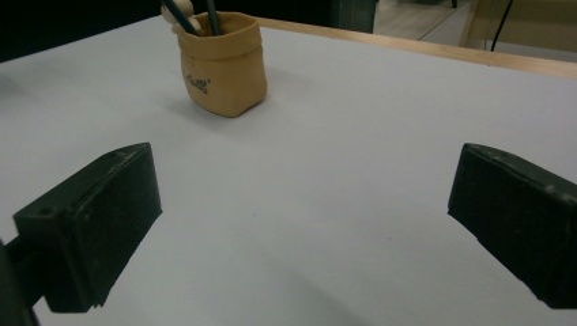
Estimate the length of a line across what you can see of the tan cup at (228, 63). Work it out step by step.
Actual size ≈ 7.6 cm
Edges: (182, 69), (262, 60)
Apparent size = √((262 - 182)² + (69 - 60)²) = 81 px
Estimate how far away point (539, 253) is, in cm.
6.3
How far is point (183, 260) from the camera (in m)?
0.171
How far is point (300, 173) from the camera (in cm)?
21.9
